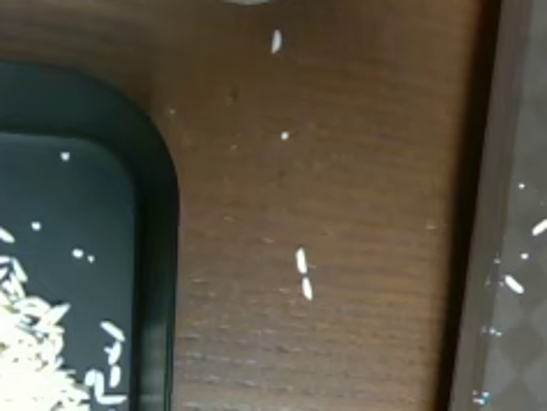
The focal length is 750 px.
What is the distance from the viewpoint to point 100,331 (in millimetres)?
197

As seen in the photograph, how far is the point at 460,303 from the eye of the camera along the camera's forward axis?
8.36 inches

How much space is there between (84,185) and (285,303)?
59 mm

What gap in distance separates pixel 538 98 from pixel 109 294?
0.429ft

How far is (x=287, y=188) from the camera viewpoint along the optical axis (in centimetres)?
20.8

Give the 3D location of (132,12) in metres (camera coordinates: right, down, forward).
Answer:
(-0.034, -0.048, 0.204)

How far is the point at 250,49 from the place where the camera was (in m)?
0.208

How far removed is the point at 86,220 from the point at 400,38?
9.7 cm

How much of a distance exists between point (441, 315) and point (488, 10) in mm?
90

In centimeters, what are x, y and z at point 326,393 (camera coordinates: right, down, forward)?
(1.5, 5.3, 20.7)

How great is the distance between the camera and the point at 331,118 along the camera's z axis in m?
0.210

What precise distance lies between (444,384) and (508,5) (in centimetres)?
11.1

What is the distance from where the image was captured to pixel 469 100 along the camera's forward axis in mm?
214

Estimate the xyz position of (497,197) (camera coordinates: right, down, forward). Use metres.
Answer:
(0.065, -0.003, 0.211)

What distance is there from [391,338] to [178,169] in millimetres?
74

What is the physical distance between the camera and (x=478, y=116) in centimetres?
21.5

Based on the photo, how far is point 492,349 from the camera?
0.689 ft

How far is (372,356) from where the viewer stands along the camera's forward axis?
209mm
